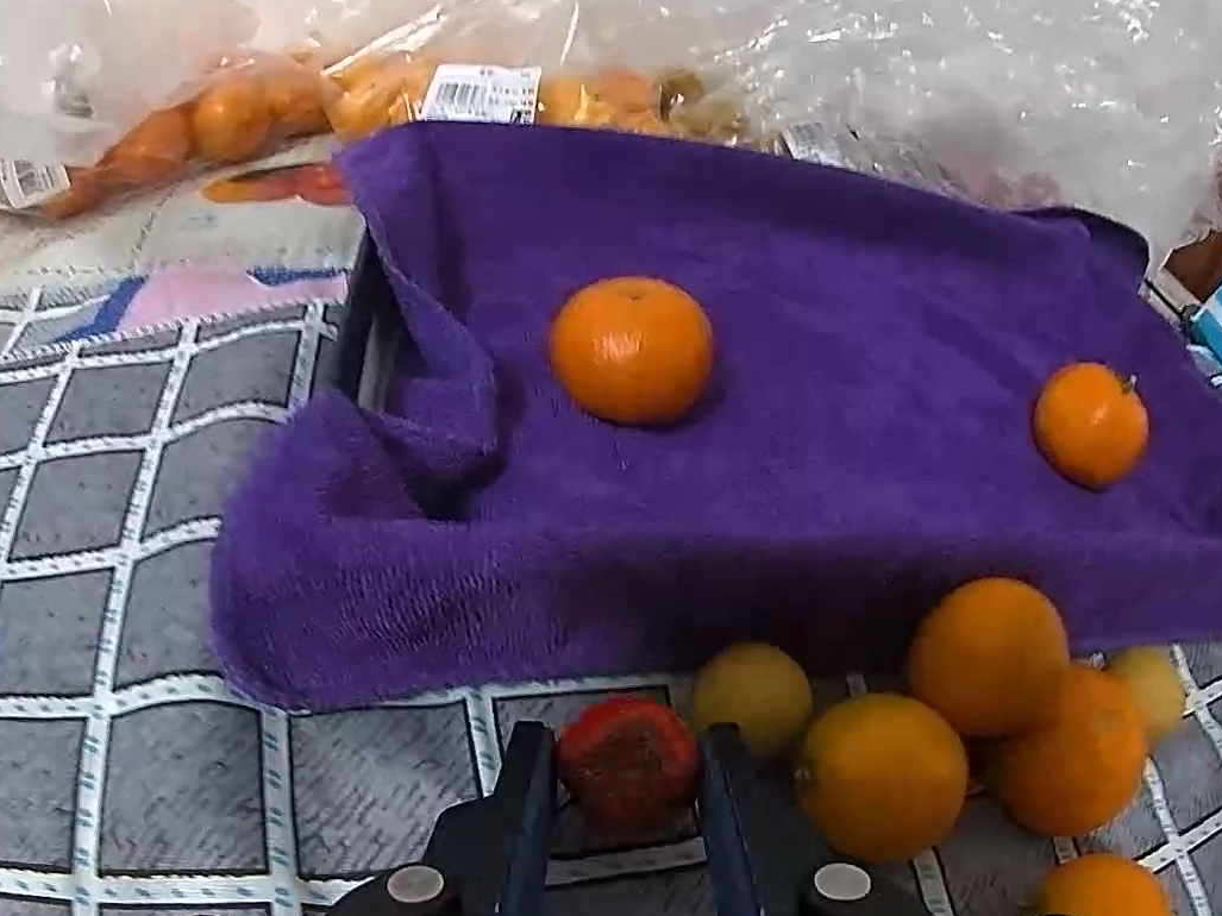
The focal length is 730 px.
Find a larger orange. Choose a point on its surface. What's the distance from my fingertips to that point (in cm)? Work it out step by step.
Where the fingertips would meet: pixel (621, 748), depth ≈ 13.1 cm
Larger orange: pixel (633, 346), depth ≈ 17.1 cm
Forward = object depth − fingertip depth = 17.1 − 13.1 = 4.0 cm
Right of the fingertips ≈ 0.3 cm
Down from the fingertips ≈ -8.5 cm
Distance = √(forward² + right² + down²) = √(4.0² + 0.3² + (-8.5)²) = 9.4 cm
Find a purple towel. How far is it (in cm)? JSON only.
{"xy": [858, 465], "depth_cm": 19.8}
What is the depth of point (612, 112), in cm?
28.4
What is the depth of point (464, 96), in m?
0.279
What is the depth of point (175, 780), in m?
0.113
